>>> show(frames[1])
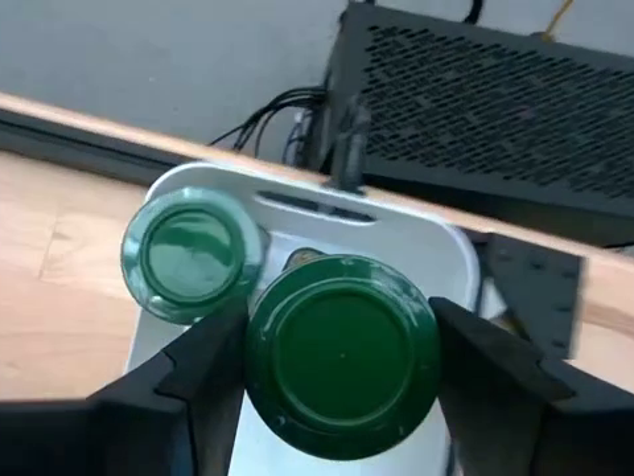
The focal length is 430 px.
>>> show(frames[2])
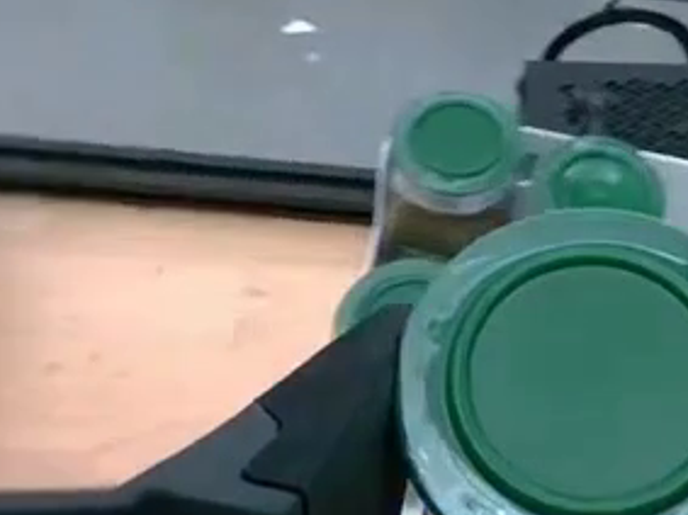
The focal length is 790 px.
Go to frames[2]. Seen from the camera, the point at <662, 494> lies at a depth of 8 cm.
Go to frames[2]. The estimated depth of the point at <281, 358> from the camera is 35 cm.
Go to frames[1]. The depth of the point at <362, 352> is 9 cm.
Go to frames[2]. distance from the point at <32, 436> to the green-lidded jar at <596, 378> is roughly 30 cm
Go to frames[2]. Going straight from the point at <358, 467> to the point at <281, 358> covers 28 cm.
